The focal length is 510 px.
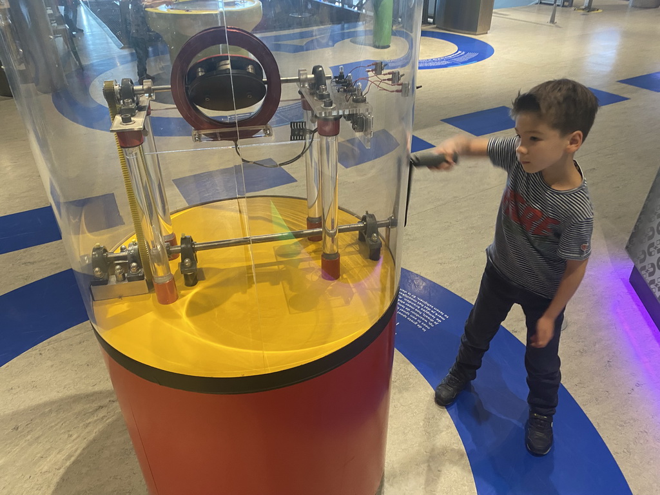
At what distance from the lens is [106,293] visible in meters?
1.04

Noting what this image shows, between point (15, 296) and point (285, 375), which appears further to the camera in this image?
point (15, 296)

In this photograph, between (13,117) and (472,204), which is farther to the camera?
(13,117)

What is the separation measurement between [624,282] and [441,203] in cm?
96

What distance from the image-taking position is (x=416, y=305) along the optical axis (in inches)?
79.0

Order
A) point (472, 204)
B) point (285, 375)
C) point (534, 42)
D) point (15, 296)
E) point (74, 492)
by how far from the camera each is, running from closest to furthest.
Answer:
1. point (285, 375)
2. point (74, 492)
3. point (15, 296)
4. point (472, 204)
5. point (534, 42)

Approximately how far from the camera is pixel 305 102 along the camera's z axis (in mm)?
1096

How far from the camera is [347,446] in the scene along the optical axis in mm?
1080

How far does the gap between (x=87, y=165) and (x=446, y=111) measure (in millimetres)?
3361

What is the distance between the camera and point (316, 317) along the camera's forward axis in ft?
3.34

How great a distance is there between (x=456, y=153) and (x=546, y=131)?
0.24 m

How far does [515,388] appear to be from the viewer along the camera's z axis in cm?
166

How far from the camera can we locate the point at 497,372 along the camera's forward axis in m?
1.72

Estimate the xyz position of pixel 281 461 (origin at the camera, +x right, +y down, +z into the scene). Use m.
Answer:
(-0.09, 0.41, 0.98)

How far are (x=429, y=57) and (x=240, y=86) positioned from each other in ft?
17.4

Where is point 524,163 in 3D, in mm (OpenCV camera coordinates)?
(411, -177, 1068)

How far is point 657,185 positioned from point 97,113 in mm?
1976

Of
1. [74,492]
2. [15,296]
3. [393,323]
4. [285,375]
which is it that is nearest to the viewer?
[285,375]

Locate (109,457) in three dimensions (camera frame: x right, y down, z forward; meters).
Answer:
(-0.64, 0.61, 1.46)

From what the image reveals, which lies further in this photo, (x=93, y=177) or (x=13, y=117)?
(x=13, y=117)

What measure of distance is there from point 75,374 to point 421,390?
117 centimetres

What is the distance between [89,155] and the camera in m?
1.21

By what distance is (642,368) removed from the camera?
1.74 metres
